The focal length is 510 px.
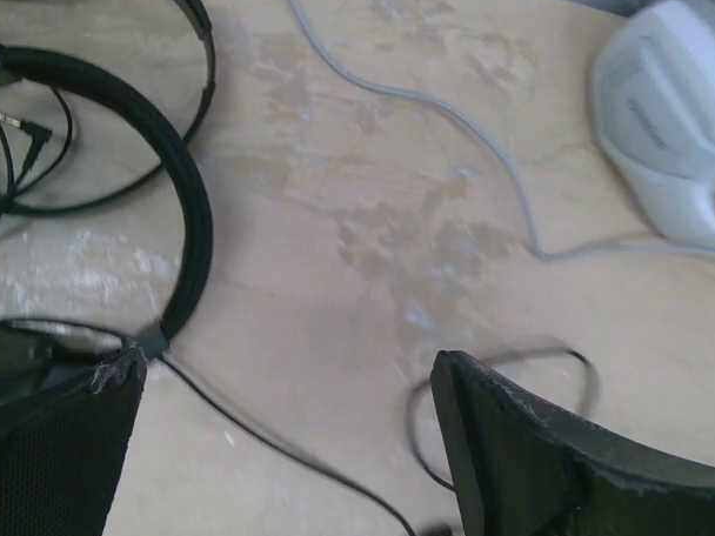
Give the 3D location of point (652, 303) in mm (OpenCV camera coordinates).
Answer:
(220, 27, 390)

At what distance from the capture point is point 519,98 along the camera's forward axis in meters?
0.362

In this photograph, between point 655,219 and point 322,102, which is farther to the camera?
point 655,219

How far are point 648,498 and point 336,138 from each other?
11.18 inches

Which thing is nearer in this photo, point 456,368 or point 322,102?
point 456,368

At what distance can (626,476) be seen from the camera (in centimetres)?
7.3

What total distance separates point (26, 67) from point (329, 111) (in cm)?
16.6

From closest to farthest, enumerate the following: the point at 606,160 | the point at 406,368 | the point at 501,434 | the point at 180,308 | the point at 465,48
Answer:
the point at 501,434
the point at 180,308
the point at 406,368
the point at 465,48
the point at 606,160

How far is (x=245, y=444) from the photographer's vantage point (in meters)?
0.295

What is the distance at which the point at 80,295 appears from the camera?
271 millimetres

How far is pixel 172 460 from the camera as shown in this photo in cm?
28.2

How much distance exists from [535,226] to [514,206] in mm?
21

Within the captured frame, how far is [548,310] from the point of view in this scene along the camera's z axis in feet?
1.188

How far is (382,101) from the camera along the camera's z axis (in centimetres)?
33.1

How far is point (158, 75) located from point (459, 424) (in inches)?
10.20

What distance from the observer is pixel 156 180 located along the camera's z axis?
28.6 centimetres

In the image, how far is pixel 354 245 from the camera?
32.1 cm

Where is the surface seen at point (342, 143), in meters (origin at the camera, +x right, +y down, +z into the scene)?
(-0.010, -0.078, 0.322)

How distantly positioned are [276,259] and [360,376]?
90 mm

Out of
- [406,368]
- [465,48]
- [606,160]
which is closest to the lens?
[406,368]

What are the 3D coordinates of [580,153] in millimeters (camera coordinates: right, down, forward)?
(160, -83, 375)

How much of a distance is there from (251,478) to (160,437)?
59mm

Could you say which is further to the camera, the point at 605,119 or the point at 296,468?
the point at 605,119
